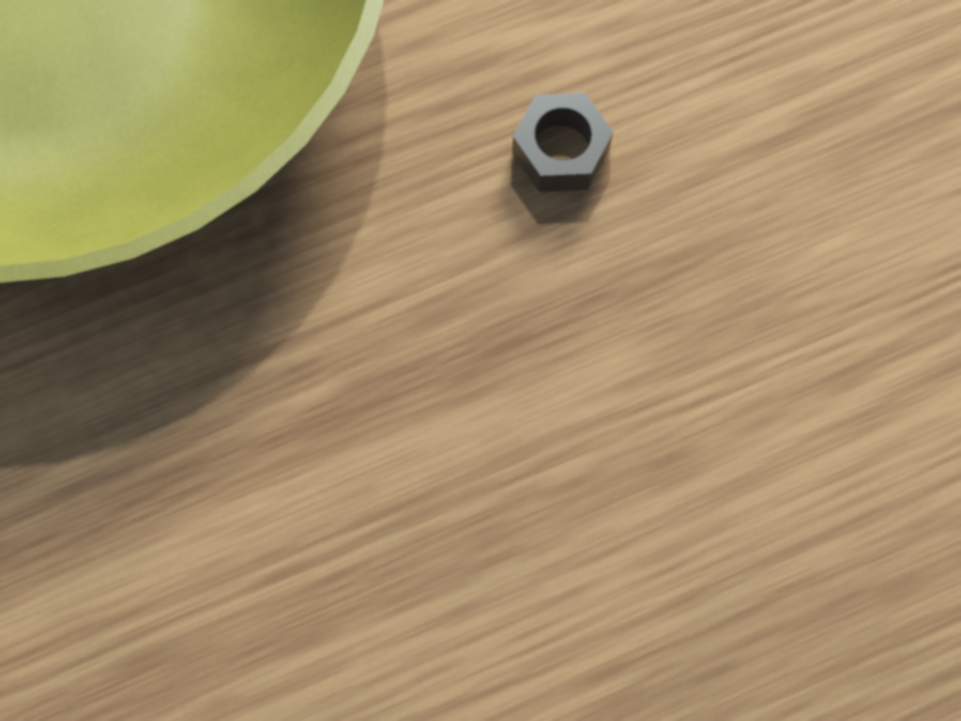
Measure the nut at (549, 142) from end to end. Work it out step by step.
True span: about 1.8 cm
Endpoints: (512, 144), (610, 140)
Apparent span = sqrt((610 - 512)^2 + (144 - 140)^2) = 98 px
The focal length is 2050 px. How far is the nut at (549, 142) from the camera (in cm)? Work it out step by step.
Distance from the camera = focal length * true span / apparent span = 2050 * 1.8 / 98 = 37.7 cm
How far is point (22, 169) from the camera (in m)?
0.38
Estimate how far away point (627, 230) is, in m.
0.38
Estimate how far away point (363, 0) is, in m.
0.36
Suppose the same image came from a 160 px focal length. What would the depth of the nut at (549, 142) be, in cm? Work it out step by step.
Distance from the camera = focal length * true span / apparent span = 160 * 1.8 / 98 = 2.9 cm
